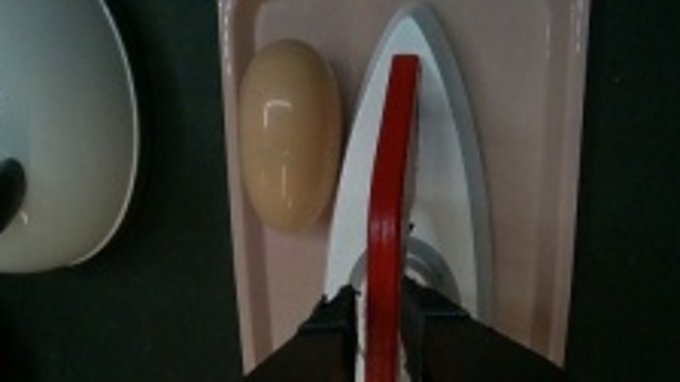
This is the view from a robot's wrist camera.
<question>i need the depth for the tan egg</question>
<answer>7.5 in</answer>
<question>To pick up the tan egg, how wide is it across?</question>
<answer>1.7 in</answer>
